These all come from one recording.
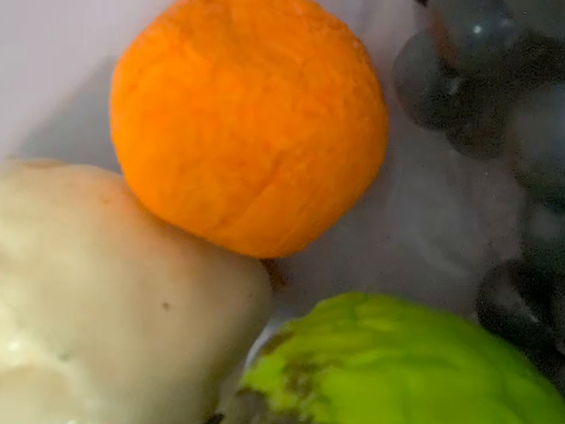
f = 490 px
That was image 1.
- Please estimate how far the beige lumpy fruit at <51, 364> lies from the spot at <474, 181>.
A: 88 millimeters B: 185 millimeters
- A
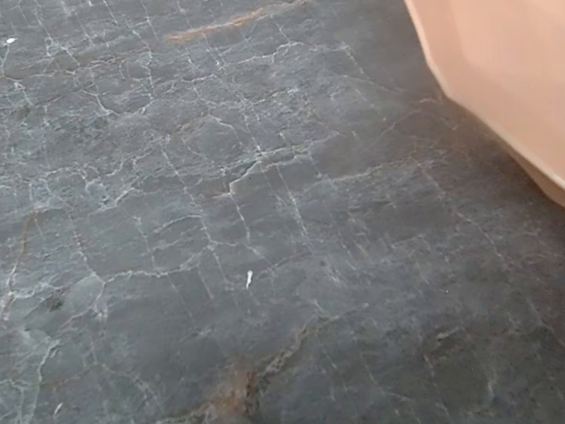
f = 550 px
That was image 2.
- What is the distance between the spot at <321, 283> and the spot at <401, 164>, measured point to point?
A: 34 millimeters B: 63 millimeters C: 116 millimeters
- B
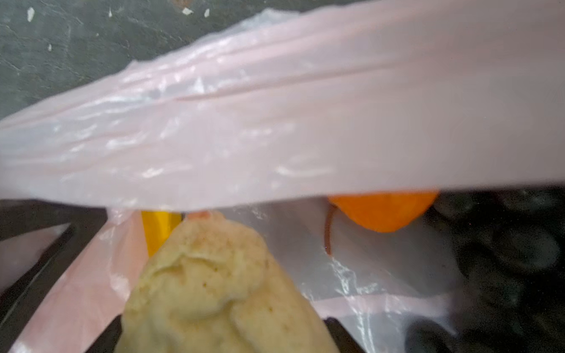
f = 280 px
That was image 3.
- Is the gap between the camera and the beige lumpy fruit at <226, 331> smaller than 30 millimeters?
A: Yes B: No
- B
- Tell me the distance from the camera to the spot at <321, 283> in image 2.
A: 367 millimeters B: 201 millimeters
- B
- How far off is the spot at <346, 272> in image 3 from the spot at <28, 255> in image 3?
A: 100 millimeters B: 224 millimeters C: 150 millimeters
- C
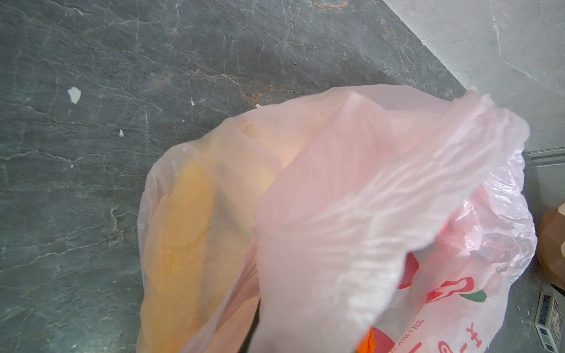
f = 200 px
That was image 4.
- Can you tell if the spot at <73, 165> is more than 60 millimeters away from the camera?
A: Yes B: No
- A
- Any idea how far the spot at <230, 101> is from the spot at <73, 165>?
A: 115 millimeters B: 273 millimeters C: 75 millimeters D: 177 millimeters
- A
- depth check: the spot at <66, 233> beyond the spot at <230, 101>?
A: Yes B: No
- B
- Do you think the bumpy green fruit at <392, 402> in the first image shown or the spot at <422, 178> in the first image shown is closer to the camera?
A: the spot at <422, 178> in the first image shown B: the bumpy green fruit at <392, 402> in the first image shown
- B
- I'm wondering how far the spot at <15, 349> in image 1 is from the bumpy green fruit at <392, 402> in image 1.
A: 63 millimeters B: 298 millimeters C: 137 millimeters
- A
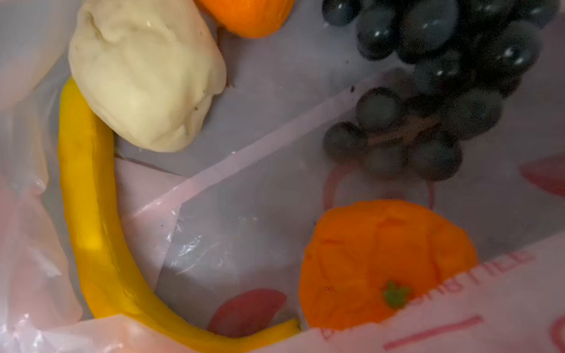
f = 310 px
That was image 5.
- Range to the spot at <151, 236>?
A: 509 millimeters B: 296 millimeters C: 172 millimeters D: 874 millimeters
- C
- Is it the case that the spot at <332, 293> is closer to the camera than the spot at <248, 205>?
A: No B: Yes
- B
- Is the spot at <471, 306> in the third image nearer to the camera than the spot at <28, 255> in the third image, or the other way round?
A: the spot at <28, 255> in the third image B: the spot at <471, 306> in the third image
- A
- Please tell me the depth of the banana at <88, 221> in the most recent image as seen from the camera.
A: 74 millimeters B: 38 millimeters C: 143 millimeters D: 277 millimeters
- C
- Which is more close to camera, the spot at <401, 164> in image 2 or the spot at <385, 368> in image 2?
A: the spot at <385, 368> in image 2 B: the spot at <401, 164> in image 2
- A
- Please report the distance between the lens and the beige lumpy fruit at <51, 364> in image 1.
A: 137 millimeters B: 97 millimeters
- B
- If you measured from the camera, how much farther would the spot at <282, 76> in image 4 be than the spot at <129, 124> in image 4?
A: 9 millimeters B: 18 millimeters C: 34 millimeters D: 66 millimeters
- D
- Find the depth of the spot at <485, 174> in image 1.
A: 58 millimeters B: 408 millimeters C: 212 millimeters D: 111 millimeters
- D
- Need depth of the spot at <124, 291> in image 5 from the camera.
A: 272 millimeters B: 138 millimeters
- B
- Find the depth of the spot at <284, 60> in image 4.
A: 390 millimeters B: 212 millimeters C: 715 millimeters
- B
